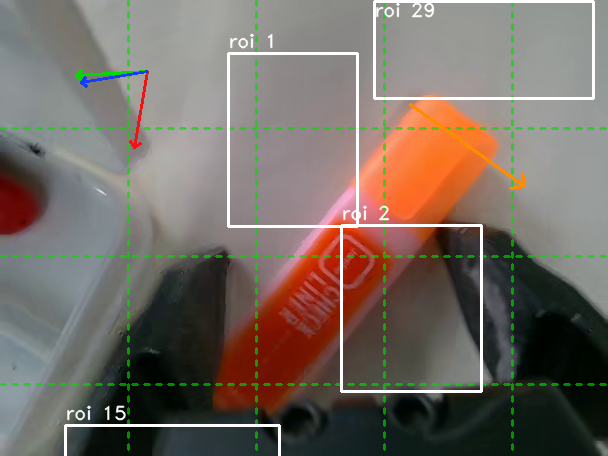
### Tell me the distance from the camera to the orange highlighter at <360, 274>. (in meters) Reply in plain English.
Roughly 0.089 metres from the viewpoint.

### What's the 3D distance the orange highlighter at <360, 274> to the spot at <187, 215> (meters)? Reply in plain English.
Just about 0.052 metres.

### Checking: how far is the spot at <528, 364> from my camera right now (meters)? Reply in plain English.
0.067 metres from the camera.

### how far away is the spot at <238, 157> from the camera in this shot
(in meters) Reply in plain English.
0.109 metres.

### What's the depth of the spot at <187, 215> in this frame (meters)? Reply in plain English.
I'd say 0.107 metres.

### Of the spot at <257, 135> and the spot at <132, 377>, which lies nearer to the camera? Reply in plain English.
The closer one is the spot at <132, 377>.

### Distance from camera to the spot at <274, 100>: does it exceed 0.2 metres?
No

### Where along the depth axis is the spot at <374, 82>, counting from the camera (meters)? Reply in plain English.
It's 0.108 metres away.

